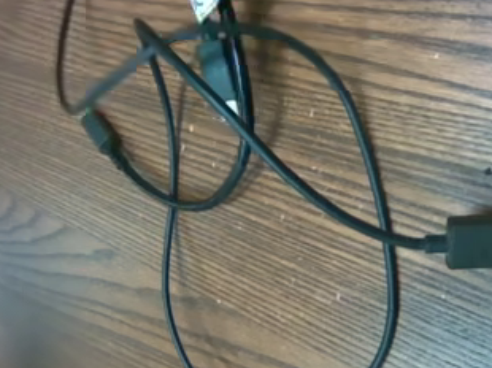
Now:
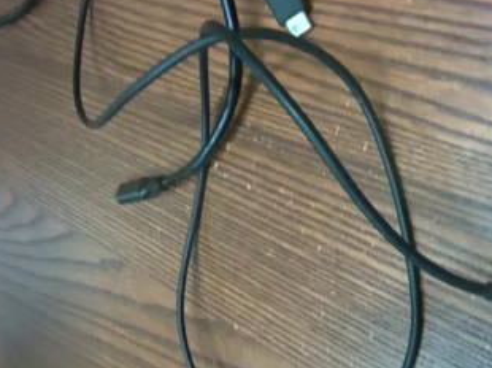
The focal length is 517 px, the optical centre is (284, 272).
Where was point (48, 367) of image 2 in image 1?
[61, 358]
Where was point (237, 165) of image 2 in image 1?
[201, 145]
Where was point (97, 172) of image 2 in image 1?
[81, 166]
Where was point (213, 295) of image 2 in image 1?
[195, 273]
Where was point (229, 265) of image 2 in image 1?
[205, 243]
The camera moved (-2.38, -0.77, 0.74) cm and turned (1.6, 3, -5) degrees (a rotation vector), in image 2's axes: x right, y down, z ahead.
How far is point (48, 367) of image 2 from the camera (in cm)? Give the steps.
Match in image 1: (61, 358)
Lens distortion: small
Without the rotation = (61, 358) rotated by (-1.6, -3, 5) degrees = (19, 354)
Shift in x = 19 - 48 = -29 px
Pixels from centre = 19 - 284 = -265 px
Depth = (focal length × move right - pixels from centre × move ahead) / shift = (517 × (-2.38) - (-265) × 0.74) / (-29) = (-1230.46 - (-196.1)) / (-29) = -1034.36 / (-29) = 35.7 cm
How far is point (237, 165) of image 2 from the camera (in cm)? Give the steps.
Match in image 1: (201, 145)
Lens distortion: small
Without the rotation = (201, 145) rotated by (-1.6, -3, 5) degrees = (184, 151)
Shift in x = 184 - 237 = -53 px
Pixels from centre = 184 - 284 = -100 px
Depth = (focal length × move right - pixels from centre × move ahead) / shift = (517 × (-2.38) - (-100) × 0.74) / (-53) = (-1230.46 - (-74)) / (-53) = -1156.46 / (-53) = 21.8 cm
